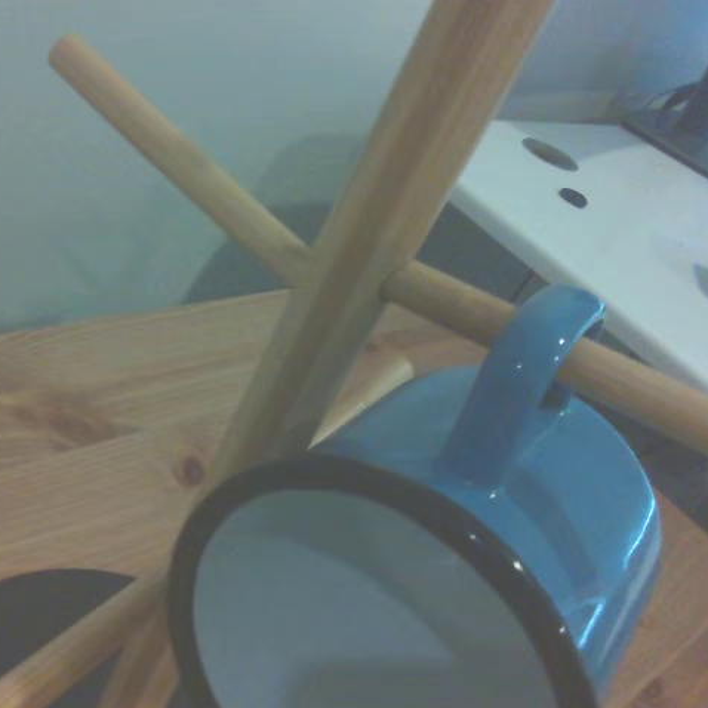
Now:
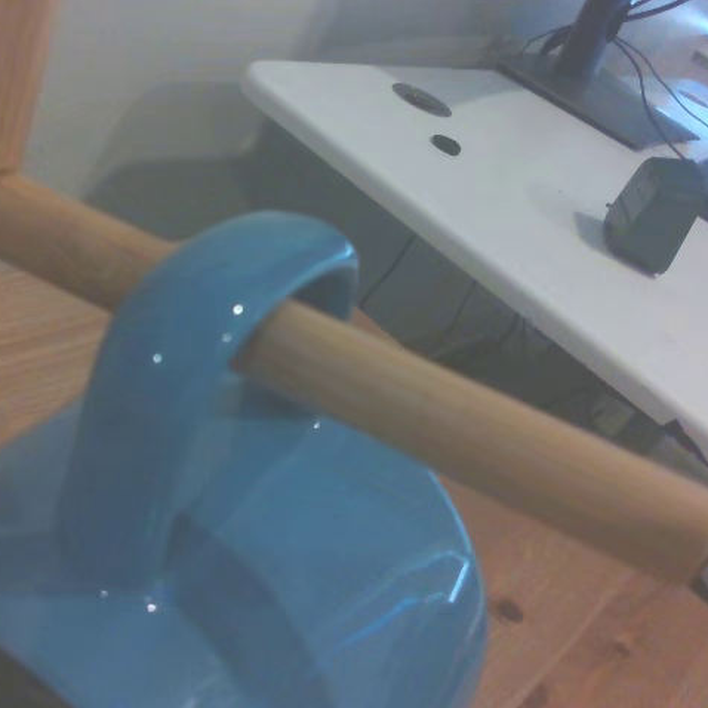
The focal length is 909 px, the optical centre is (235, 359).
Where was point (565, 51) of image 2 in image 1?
[688, 108]
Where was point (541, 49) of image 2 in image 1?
[664, 105]
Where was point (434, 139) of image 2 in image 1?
[562, 192]
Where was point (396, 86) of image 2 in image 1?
[525, 141]
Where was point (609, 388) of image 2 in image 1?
out of view
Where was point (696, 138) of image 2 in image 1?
out of view
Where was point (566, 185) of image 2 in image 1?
[688, 239]
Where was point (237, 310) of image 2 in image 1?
[561, 341]
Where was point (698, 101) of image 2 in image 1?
out of view
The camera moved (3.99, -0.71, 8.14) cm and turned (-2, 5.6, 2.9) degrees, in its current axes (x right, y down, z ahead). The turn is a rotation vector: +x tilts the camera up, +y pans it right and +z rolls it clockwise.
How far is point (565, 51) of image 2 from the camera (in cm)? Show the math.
Match in image 1: (688, 108)
Lens distortion: small
With the camera's turn undone = (688, 108) rotated by (2, -5.6, -2.9) degrees = (573, 65)
Shift in y = 65 - 51 = 14 px
Pixels from centre = 65 - 359 = -294 px
Depth = (focal length · move down - pixels from centre · move ahead) / shift = (909 · (-0.71) - (-294) · 8.14) / 14 = (-645.39 - (-2393.16)) / 14 = 1747.77 / 14 = 124.8 cm
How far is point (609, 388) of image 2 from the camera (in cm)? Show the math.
Match in image 1: out of view, so can't triangulate
Depth ≈ 64.2 cm
